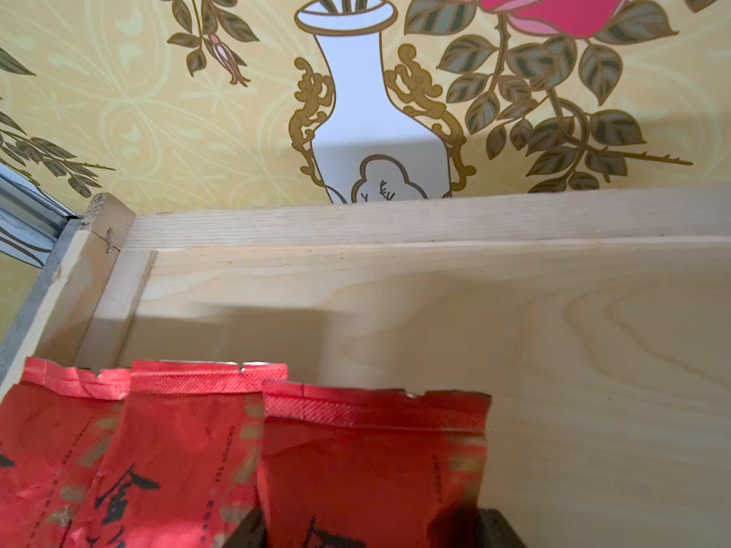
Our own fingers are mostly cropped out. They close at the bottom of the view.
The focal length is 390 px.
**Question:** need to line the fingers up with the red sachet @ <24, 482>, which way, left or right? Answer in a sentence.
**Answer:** For alignment with the red sachet @ <24, 482>, the direction of travel is left.

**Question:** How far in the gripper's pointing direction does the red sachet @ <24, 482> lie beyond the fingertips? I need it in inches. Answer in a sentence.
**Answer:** Along where the gripper points, the separation between its tips and the red sachet @ <24, 482> is 0.8in.

